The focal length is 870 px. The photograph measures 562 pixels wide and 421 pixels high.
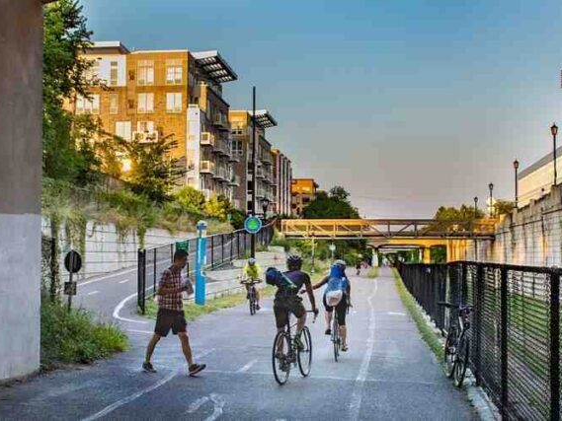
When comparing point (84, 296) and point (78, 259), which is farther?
point (84, 296)

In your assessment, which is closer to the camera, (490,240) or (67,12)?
(67,12)

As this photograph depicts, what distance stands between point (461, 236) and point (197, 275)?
52.3 metres

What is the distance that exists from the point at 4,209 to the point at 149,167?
4432cm

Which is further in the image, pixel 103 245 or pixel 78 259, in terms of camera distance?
pixel 103 245

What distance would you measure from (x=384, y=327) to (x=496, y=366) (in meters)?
12.4

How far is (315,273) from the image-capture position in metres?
64.4

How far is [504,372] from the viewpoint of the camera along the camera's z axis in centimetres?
936

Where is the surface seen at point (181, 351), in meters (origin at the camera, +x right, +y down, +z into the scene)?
(-1.89, 2.67, 16.45)

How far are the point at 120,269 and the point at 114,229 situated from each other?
2025 mm

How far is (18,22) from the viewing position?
1245 centimetres

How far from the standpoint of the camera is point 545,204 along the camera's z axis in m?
41.6

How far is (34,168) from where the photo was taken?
1298cm

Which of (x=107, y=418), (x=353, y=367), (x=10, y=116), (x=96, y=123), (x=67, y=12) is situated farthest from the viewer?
(x=96, y=123)

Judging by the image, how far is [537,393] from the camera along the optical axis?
25.4ft

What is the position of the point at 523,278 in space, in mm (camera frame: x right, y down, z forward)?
(2328, 654, 8400)

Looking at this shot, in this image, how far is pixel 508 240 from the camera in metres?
56.0

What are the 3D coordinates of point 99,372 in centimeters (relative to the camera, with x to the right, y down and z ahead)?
(-279, 249, 1331)

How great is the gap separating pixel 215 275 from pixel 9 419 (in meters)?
27.0

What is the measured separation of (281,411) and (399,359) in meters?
5.78

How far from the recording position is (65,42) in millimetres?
33901

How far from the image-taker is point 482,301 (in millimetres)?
11563

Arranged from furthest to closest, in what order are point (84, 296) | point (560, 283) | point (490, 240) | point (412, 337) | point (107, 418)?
point (490, 240)
point (84, 296)
point (412, 337)
point (107, 418)
point (560, 283)
